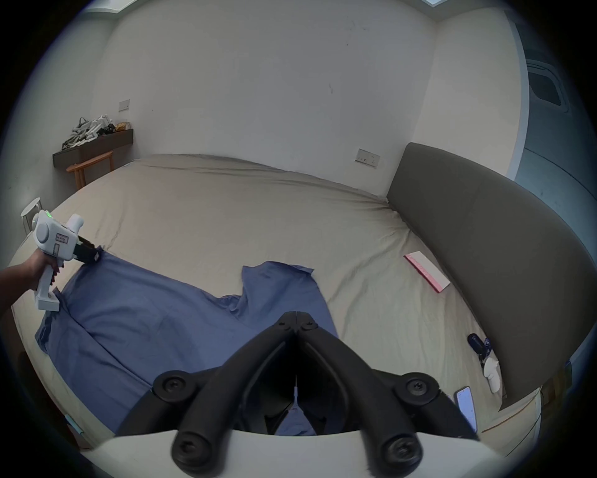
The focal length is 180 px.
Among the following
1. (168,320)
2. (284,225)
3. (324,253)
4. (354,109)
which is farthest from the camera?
(354,109)

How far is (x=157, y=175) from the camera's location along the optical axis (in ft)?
2.339

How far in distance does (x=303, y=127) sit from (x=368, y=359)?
4.043 ft

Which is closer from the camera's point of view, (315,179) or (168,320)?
(168,320)

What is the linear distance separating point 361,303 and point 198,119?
1447 millimetres

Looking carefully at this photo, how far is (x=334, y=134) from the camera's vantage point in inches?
41.03

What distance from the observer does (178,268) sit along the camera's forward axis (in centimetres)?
34.3

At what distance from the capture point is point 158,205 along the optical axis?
51.1cm

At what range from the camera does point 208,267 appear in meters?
0.373

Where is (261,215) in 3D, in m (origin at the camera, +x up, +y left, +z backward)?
(0.083, 0.132, -0.608)

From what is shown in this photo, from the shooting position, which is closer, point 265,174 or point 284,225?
point 284,225

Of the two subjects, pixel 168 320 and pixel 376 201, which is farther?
pixel 376 201

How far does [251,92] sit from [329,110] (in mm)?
529

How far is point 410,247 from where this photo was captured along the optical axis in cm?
70.1

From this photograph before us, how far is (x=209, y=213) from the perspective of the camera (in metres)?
0.545

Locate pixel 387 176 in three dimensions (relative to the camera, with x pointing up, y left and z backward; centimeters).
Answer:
(48.1, -68.4, -119.3)

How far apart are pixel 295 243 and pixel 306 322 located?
0.438 metres

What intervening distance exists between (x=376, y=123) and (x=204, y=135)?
122.1 cm

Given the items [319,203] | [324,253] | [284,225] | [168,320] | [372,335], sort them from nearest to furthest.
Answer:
[168,320] → [372,335] → [324,253] → [284,225] → [319,203]

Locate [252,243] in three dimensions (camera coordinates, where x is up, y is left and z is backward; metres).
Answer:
(-0.012, 0.128, -0.482)

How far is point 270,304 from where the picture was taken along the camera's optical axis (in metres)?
0.340

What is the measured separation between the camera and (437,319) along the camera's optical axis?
0.382m

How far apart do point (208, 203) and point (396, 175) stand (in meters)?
1.217
